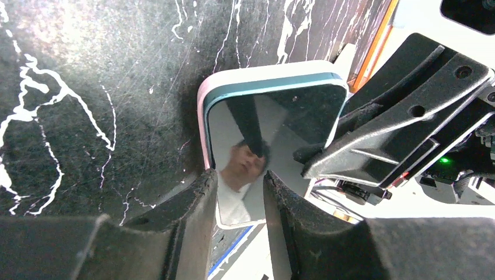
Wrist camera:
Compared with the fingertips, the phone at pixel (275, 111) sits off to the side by 0.018 meters to the right.
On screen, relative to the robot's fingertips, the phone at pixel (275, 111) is higher.
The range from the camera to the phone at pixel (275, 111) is 0.125 meters.
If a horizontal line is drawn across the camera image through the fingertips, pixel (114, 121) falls above it.
